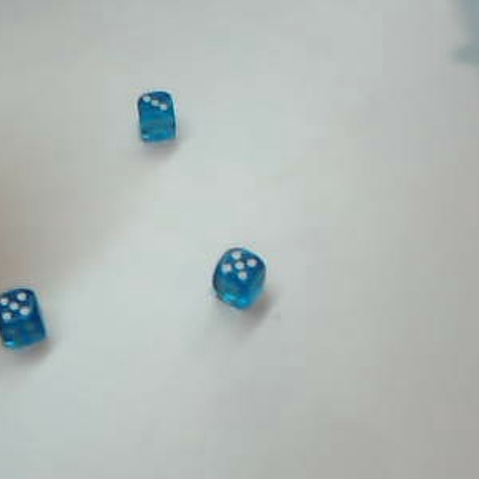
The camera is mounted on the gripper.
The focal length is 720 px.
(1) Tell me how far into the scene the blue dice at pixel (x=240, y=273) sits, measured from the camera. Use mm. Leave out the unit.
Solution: 195
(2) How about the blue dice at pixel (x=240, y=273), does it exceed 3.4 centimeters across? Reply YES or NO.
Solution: NO.
